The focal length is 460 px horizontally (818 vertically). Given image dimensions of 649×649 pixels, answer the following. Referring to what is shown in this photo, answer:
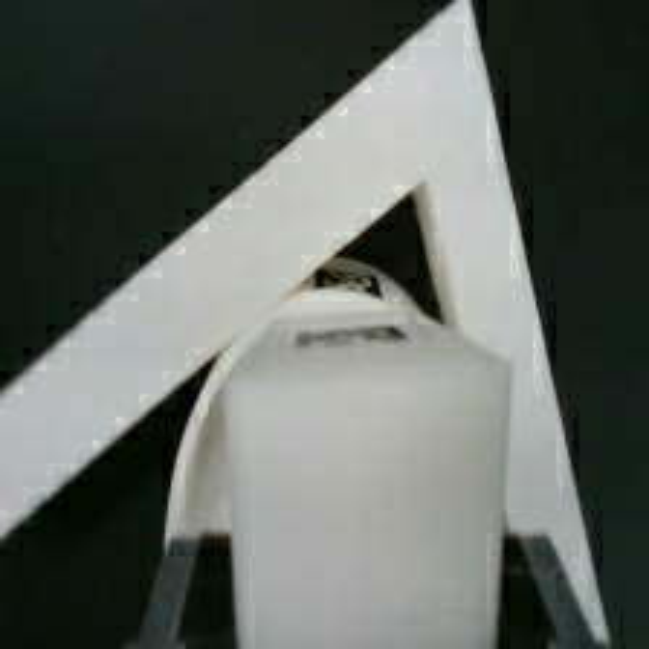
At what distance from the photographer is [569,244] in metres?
0.156

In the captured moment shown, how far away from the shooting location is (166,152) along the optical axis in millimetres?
149

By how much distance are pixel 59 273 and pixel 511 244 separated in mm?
143

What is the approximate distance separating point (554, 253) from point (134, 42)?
143mm

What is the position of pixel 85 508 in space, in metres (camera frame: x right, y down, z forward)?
(-0.087, 0.038, 0.164)

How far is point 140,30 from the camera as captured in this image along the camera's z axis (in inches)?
5.68

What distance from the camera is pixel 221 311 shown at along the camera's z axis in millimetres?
127

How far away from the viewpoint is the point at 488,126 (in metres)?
0.122

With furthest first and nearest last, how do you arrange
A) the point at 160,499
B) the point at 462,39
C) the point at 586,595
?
the point at 160,499, the point at 586,595, the point at 462,39

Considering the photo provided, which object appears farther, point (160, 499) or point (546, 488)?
point (160, 499)

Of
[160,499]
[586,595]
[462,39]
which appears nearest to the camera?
[462,39]

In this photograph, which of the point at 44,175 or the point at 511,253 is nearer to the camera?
the point at 511,253

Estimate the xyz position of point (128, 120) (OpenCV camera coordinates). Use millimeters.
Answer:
(-64, -36, 148)

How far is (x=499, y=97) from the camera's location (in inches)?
5.87

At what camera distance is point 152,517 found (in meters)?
0.165

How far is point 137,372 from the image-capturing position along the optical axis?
129 mm

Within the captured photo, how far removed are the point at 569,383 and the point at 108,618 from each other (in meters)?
0.174

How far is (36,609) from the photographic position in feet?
0.555

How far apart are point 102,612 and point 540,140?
0.181m

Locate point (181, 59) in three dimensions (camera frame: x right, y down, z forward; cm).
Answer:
(-4.7, -4.6, 14.6)

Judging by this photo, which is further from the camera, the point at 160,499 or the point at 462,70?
the point at 160,499

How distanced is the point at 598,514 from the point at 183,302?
5.98 inches

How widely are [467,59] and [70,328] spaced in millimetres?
135
